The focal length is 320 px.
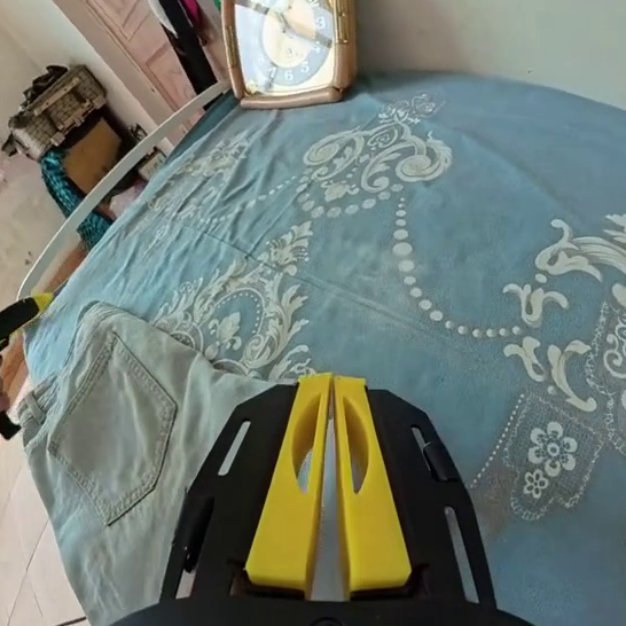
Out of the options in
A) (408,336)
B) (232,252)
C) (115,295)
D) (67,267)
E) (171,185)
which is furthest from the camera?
(67,267)

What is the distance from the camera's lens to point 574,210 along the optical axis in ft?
0.96

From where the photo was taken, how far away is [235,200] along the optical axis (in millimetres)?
564

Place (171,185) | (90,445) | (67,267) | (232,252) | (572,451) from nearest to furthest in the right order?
1. (572,451)
2. (90,445)
3. (232,252)
4. (171,185)
5. (67,267)

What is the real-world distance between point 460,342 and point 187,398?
27.5cm

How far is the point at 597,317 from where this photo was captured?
0.22 m

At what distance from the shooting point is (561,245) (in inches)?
10.87

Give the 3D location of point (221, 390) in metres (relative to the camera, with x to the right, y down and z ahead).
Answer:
(-0.089, 0.071, 0.295)

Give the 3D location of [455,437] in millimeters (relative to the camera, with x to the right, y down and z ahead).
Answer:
(113, 93, 222)

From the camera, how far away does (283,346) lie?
33.7cm

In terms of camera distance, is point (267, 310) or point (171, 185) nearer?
point (267, 310)

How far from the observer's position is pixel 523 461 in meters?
0.19

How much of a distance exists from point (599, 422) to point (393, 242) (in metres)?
0.28

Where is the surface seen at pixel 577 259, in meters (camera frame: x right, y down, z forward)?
(0.264, -0.069, 0.261)

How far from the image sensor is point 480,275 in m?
0.29

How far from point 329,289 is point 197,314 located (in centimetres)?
19.2

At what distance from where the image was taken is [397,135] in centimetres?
49.0

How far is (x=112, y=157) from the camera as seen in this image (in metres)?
1.95

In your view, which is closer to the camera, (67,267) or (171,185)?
(171,185)

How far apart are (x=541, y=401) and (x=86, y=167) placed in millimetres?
2625

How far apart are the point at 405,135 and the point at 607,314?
0.40 meters

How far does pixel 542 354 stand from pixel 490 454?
0.325ft

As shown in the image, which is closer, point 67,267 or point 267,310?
point 267,310
